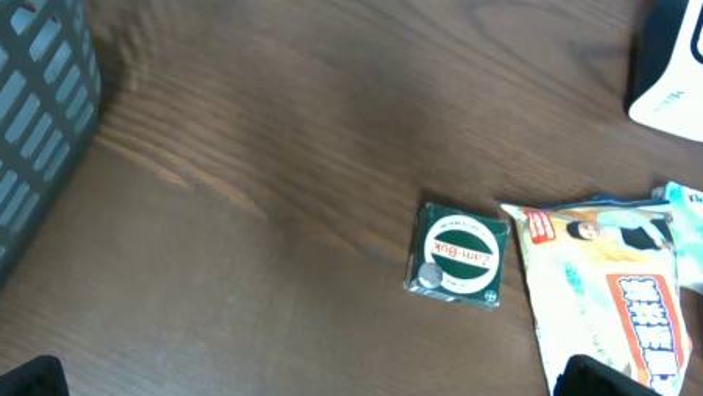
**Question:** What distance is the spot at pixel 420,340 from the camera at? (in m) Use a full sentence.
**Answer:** The distance from the camera to the spot at pixel 420,340 is 0.367 m.

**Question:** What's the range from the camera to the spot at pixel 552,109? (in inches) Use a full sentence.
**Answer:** The spot at pixel 552,109 is at a depth of 17.7 in.

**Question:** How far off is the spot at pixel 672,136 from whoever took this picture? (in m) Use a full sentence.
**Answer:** The spot at pixel 672,136 is at a depth of 0.466 m.

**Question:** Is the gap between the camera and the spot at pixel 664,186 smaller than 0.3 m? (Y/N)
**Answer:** N

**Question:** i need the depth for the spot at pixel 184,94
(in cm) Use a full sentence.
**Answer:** In camera coordinates, the spot at pixel 184,94 has a depth of 39.0 cm.

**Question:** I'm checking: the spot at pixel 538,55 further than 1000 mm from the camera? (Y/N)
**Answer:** N

